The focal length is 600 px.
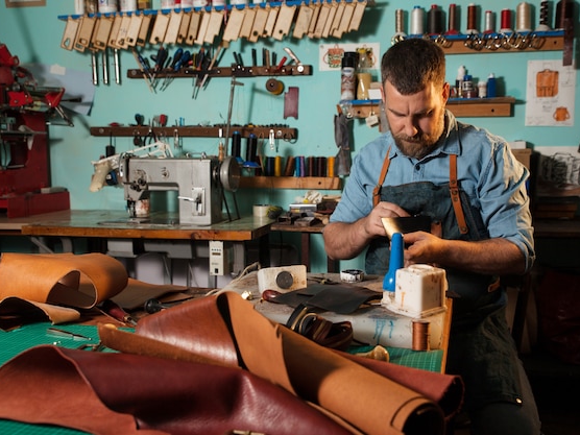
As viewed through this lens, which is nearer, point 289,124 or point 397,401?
point 397,401

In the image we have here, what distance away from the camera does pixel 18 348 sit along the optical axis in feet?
4.99

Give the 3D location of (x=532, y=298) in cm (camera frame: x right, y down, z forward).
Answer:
(152, 51, 372)

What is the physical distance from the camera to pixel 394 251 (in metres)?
1.70

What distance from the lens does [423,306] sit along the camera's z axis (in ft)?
5.03

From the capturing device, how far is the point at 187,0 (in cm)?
440

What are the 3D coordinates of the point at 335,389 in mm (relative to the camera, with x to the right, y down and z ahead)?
(79, 298, 1036)

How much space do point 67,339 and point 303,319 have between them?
66cm

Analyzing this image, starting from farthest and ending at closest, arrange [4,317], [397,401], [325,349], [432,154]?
[432,154]
[4,317]
[325,349]
[397,401]

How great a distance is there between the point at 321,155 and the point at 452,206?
7.30 ft

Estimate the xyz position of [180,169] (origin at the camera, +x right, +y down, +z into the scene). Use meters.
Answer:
(-0.66, -0.29, 3.65)

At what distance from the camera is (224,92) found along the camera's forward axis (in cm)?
453

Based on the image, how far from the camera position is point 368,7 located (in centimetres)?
423

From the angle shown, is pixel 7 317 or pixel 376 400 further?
pixel 7 317

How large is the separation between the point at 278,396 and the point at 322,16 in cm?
361

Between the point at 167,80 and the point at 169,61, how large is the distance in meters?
0.15

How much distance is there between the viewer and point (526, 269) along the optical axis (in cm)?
220

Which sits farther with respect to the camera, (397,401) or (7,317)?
(7,317)

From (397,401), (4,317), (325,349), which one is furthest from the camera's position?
(4,317)

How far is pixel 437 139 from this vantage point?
90.2 inches

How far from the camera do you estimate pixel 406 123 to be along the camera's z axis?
86.8 inches

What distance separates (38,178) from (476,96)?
3.27m

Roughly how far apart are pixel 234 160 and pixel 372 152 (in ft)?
4.85
